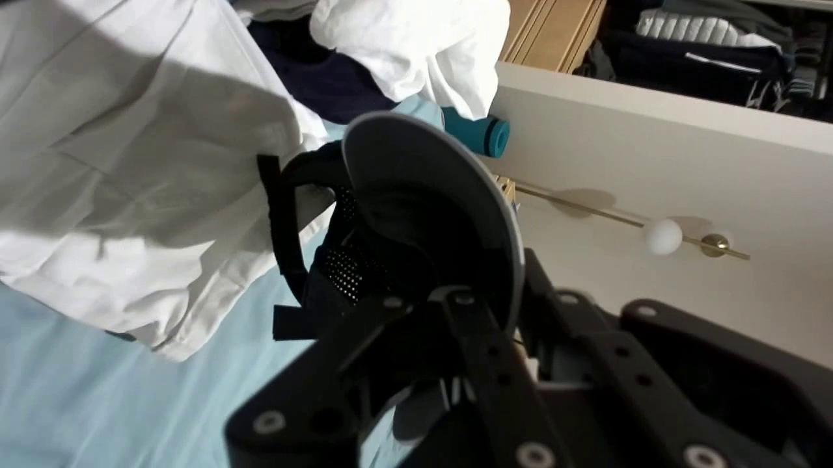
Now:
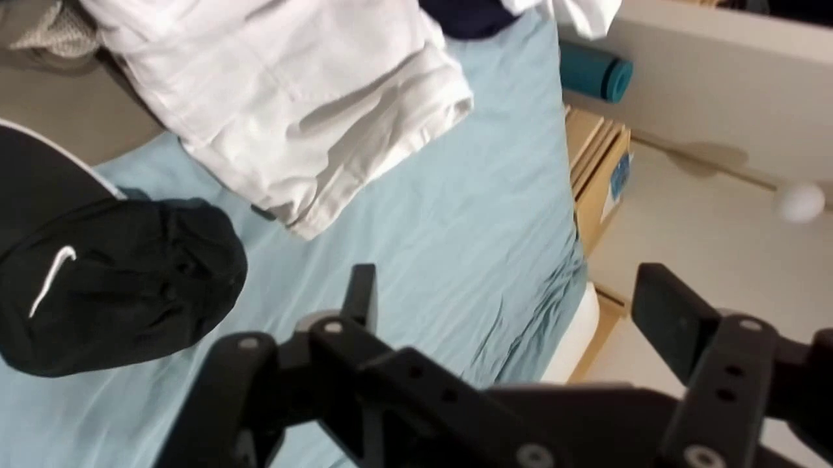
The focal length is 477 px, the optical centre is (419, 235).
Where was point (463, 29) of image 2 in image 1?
[343, 116]
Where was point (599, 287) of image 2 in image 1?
hidden
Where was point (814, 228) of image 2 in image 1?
[677, 258]
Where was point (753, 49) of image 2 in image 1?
[607, 107]
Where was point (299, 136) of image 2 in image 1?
[160, 245]
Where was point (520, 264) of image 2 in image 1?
hidden
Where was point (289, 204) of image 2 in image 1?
[153, 324]
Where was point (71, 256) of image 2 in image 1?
out of view
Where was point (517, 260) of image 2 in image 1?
hidden
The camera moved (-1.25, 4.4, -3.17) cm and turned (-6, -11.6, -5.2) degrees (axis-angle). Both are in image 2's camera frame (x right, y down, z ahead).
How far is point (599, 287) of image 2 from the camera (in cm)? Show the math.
Same point in image 1: hidden, so can't triangulate
Estimated depth ≈ 200.0 cm
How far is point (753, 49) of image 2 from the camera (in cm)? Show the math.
Same point in image 1: (607, 107)
Lens distortion: small
With the camera's turn undone = (607, 107) rotated by (6, 11.6, 5.2) degrees = (755, 58)
Disparity in y = 58 − 49 = 9 px, too small to triangulate
Estimated depth ≈ 162.3 cm
